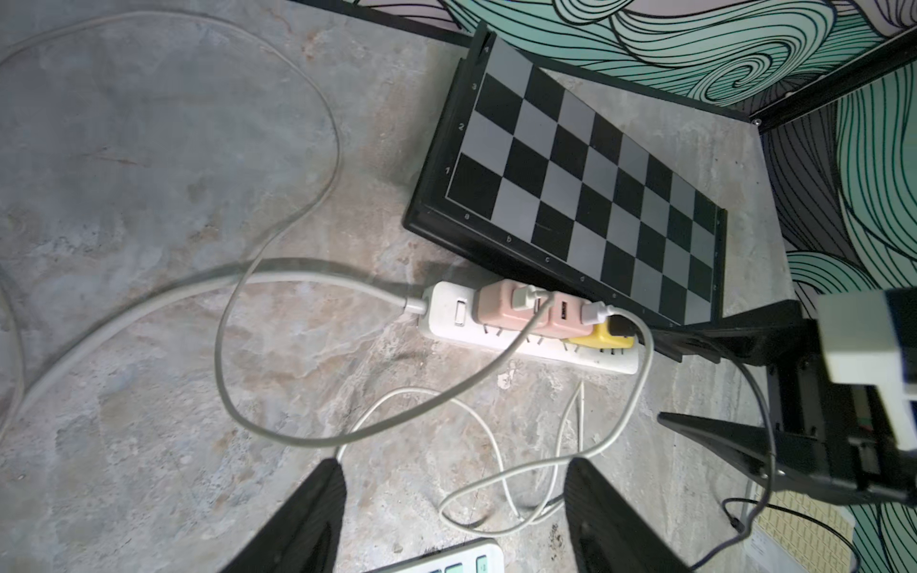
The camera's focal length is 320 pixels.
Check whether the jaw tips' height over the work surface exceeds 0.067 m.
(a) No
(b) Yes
b
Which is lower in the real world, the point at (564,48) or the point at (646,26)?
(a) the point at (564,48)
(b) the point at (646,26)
a
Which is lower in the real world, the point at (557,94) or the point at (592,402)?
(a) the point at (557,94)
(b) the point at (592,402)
b
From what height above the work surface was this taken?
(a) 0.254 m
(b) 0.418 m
a
